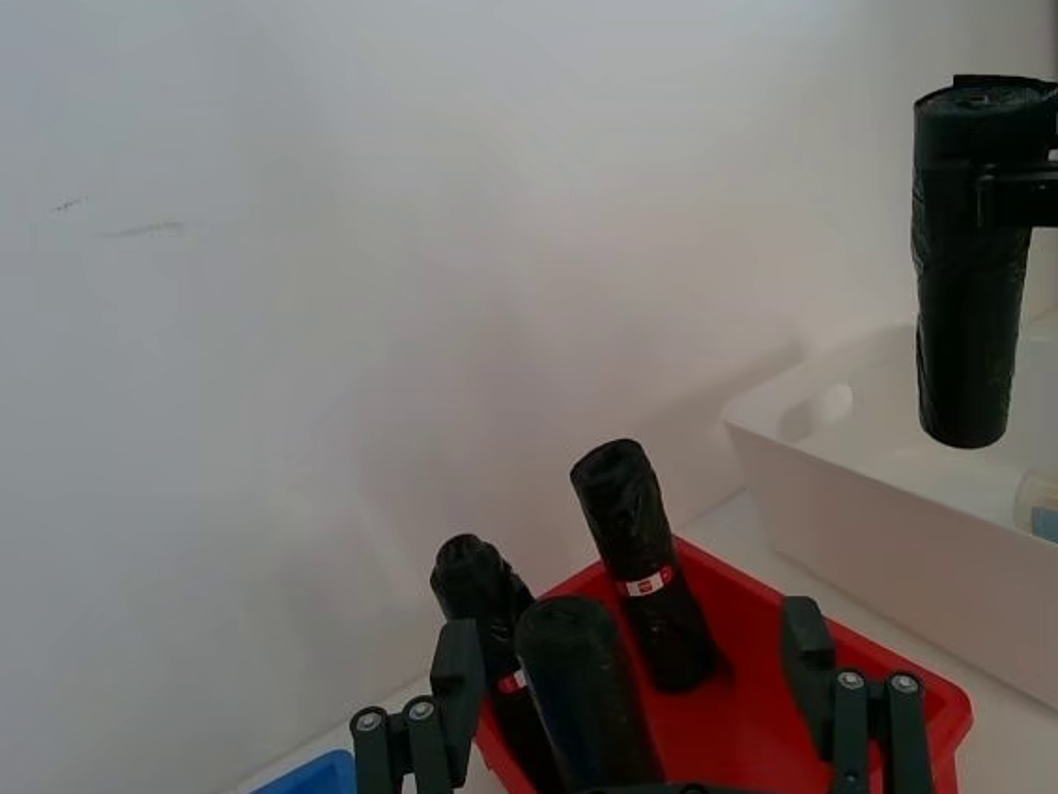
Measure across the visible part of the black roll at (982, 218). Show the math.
True span ≈ 15.1 cm
Edges: (978, 447), (986, 78)
Span in pixels = √((986 − 978)² + (447 − 78)²) = 369 px
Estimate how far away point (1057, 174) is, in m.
0.247
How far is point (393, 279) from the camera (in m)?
0.487
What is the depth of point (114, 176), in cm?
40.4
